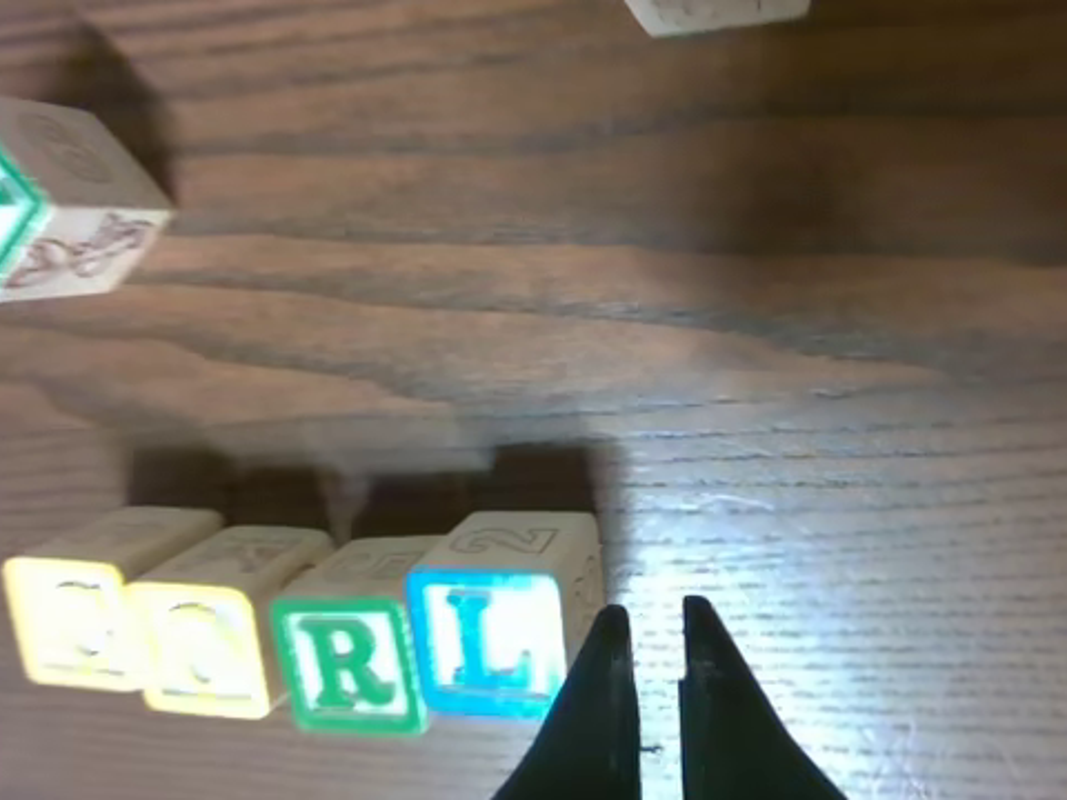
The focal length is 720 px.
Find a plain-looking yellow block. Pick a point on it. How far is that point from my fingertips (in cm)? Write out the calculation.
Where the fingertips would meet: pixel (633, 661), depth ≈ 9.5 cm
Plain-looking yellow block: pixel (201, 601), depth ≈ 14.6 cm
Forward = object depth - fingertip depth = 14.6 - 9.5 = 5.1 cm
Right of the fingertips ≈ -8.9 cm
Down from the fingertips ≈ 0.7 cm
Distance = sqrt(forward^2 + right^2 + down^2) = sqrt(5.1^2 + (-8.9)^2 + 0.7^2) = 10.3 cm
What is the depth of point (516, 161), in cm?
14.5
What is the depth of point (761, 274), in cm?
14.0
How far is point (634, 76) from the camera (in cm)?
13.7
